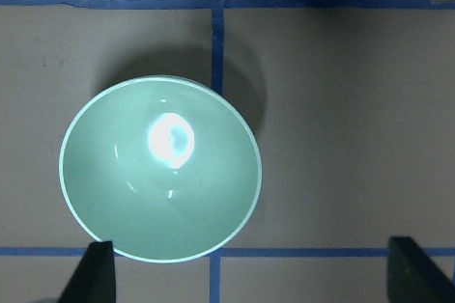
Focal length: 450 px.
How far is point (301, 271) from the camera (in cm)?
44.0
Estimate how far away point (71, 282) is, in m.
0.120
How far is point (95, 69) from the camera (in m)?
0.383
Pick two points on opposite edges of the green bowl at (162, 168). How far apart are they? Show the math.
True span ≈ 14.8 cm
Edge pixels: (59, 169), (261, 169)
Apparent span = 261 - 59 = 202 px
